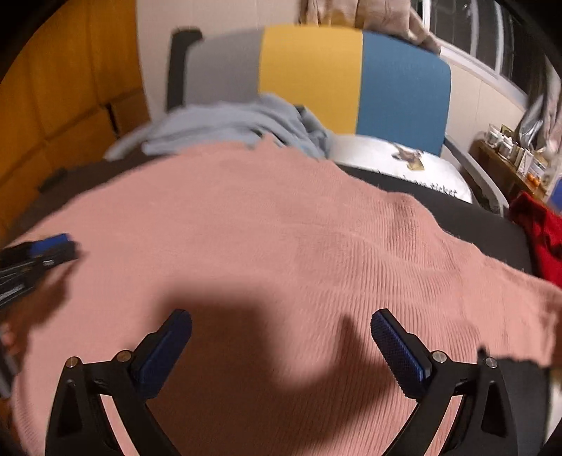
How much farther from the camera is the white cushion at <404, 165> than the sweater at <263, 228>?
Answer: Around 29.5 cm.
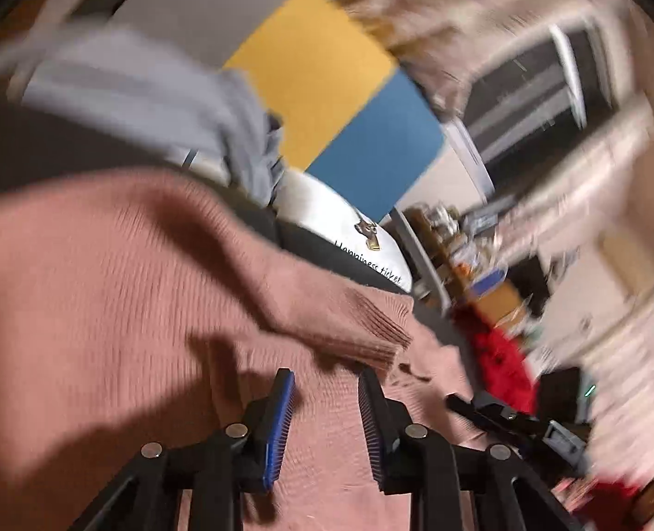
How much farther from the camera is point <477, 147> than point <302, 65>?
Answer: Around 70.5 cm.
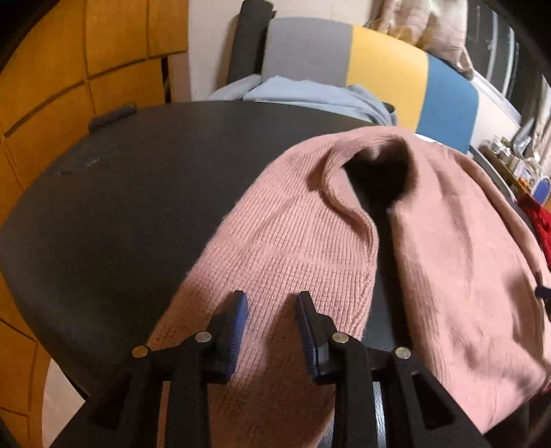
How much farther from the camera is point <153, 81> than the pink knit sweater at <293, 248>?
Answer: Around 54.2 cm.
